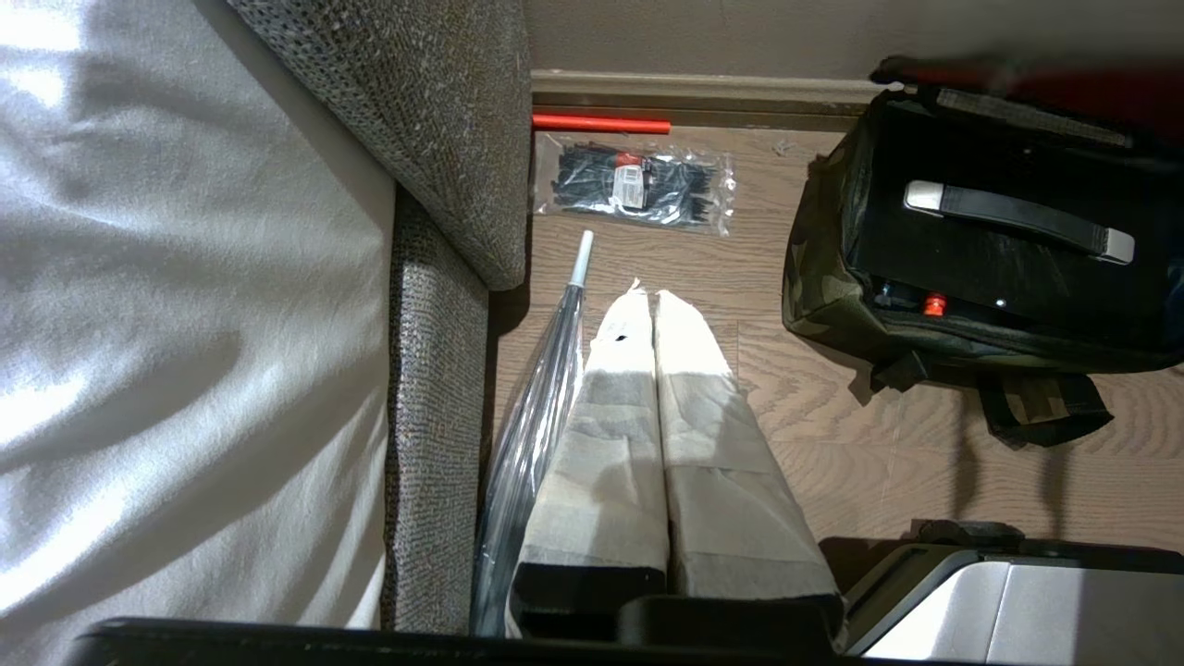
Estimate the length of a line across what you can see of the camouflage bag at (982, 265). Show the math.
Real size ≈ 35.5 cm
Opposite edges: (982, 59), (982, 407)
Size in pixels = 407 − 59 = 348 px
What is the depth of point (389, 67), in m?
0.221
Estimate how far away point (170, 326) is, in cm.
17.0
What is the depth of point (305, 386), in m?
0.229
